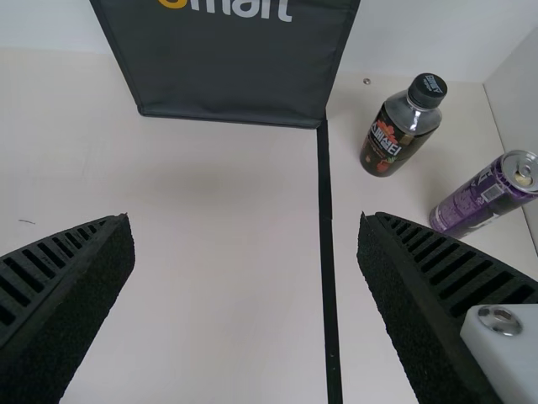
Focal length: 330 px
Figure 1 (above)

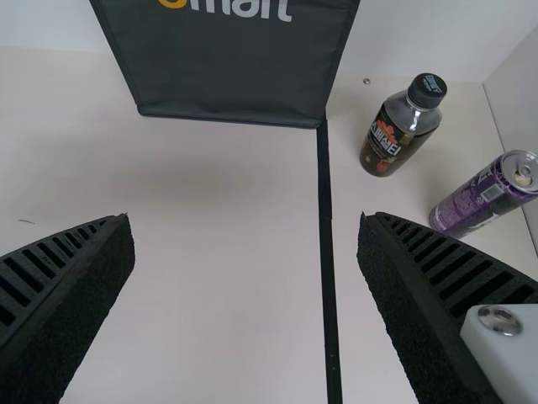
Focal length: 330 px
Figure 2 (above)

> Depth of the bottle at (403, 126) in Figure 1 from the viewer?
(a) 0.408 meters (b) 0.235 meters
a
